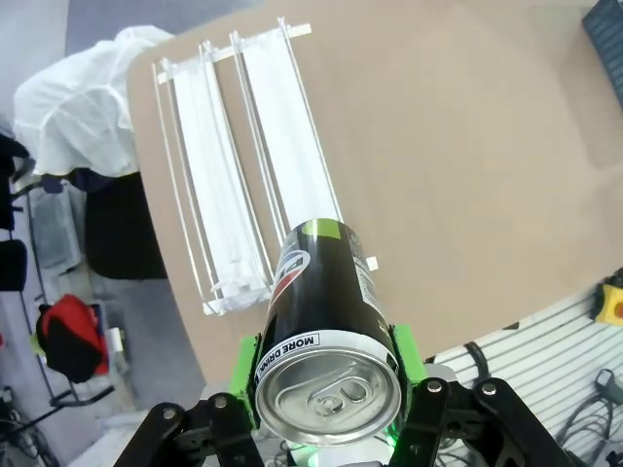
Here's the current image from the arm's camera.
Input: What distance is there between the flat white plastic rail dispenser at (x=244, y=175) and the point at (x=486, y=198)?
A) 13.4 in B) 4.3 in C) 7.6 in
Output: A) 13.4 in
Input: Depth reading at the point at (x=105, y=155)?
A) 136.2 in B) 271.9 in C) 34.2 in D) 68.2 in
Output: C) 34.2 in
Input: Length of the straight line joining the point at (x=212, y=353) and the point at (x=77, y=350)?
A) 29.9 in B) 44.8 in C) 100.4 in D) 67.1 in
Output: B) 44.8 in
